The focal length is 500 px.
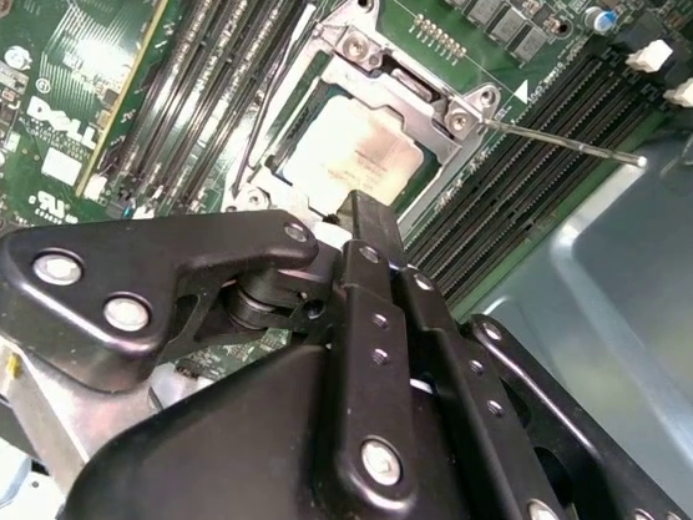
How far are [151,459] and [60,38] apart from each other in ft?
0.554

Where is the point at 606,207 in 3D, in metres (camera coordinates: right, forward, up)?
(0.106, 0.204, 0.021)

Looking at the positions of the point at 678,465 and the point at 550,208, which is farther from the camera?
the point at 550,208

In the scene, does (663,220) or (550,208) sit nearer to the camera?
(663,220)

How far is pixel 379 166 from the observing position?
0.188 metres

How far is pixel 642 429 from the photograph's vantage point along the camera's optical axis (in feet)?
0.477

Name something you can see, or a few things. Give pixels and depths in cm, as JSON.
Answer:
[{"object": "cpu", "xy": [359, 154], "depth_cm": 18.5}]

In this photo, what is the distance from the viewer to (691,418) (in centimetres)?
13.7

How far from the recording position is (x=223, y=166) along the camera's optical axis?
193 millimetres

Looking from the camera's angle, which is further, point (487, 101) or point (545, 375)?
point (487, 101)

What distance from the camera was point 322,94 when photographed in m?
0.177

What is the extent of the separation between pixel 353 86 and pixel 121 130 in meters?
0.082

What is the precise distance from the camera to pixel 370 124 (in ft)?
0.590

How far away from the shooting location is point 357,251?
120 millimetres

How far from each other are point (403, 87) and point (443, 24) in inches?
0.97

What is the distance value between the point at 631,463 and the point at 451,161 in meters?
0.124

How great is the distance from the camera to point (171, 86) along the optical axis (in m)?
0.174

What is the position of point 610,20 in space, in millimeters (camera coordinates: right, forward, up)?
(86, 164, 79)
